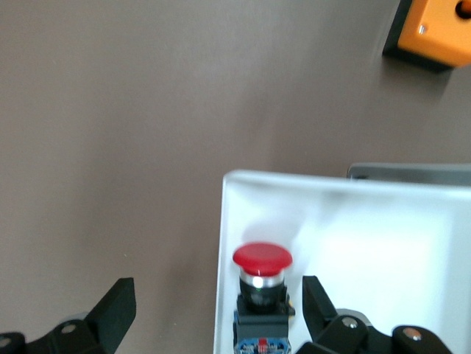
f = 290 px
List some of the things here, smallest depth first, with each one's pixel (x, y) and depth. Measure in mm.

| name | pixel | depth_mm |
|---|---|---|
| red push button switch | [260, 259] | 178 |
| white plastic tray | [394, 254] | 215 |
| orange and black box | [433, 35] | 275 |

